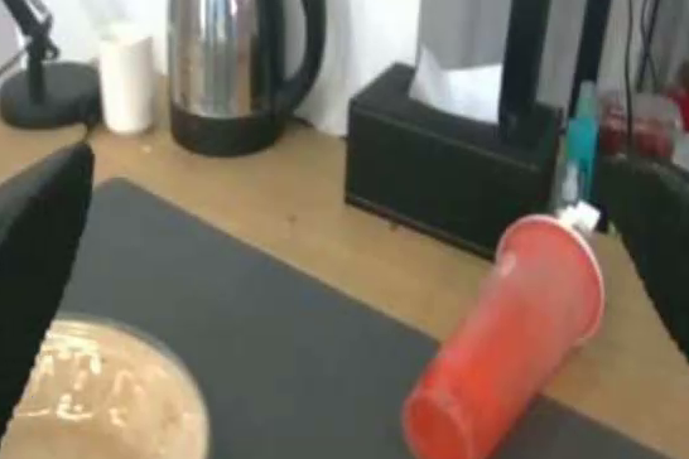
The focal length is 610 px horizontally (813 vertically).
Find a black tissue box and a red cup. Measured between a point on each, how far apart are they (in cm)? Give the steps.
Black tissue box: pixel (456, 178), depth ≈ 61.2 cm
Red cup: pixel (540, 307), depth ≈ 45.0 cm
Difference across the image ≈ 7.1 cm
Depth difference = 61.2 − 45.0 = 16.2 cm
Total distance = √(difference across the image² + depth difference²) = √(7.1² + 16.2²) = 17.7 cm
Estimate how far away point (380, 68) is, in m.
0.765
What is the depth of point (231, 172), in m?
0.744
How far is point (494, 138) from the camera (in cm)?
60.3
